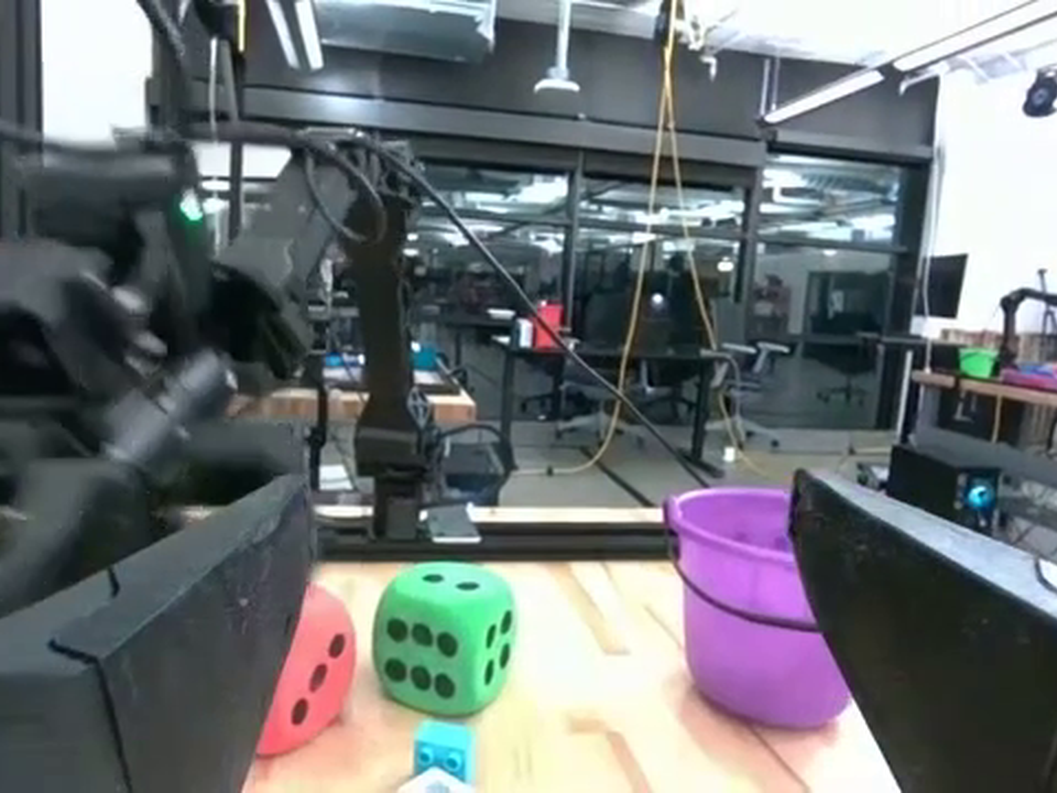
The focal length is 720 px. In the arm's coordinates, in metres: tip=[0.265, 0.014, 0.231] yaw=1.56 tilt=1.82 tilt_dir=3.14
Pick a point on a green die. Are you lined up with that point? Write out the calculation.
Green die: pixel (445, 615)
Spot straight below the gripper: below the picture
Offset right in the picture ≈ -0.043 m
Offset up in the picture ≈ 0.340 m
Picture right, in the arm's axes = (cos(yaw), sin(yaw)) = (cos(1.56), sin(1.56)) = (0.011, 1.000)
Picture up, in the arm's axes = (-sin(yaw), cos(yaw)) = (-1.000, 0.011)
Move = offset right × picture right + offset up × picture up = -0.043 × (0.011, 1.000) + 0.340 × (-1.000, 0.011) = (-0.340, -0.039) m
Target = tip + move = (0.265, 0.014) + (-0.340, -0.039) = (-0.075, -0.025) m
Length of the move = √((-0.340)² + (-0.039)²) = 0.342 m
Lined up (within 0.02 m)? 0.342 ≥ 0.02, so no
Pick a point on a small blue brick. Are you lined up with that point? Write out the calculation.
Small blue brick: pixel (441, 739)
Spot straight below the gripper: below the picture
Offset right in the picture ≈ -0.039 m
Offset up in the picture ≈ 0.269 m
Picture right, in the arm's axes = (cos(yaw), sin(yaw)) = (cos(1.56), sin(1.56)) = (0.011, 1.000)
Picture up, in the arm's axes = (-sin(yaw), cos(yaw)) = (-1.000, 0.011)
Move = offset right × picture right + offset up × picture up = -0.039 × (0.011, 1.000) + 0.269 × (-1.000, 0.011) = (-0.269, -0.036) m
Target = tip + move = (0.265, 0.014) + (-0.269, -0.036) = (-0.004, -0.022) m
Length of the move = √((-0.269)² + (-0.036)²) = 0.271 m
Lined up (within 0.02 m)? 0.271 ≥ 0.02, so no
